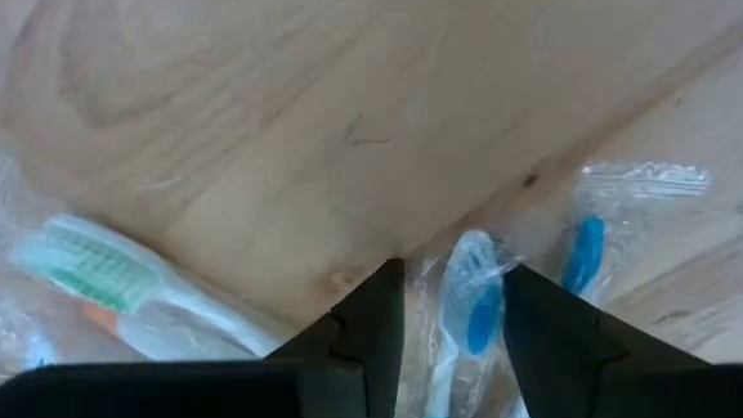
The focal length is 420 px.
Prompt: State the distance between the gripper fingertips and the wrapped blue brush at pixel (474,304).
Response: About 0.4 inches from the wrapped blue brush at pixel (474,304).

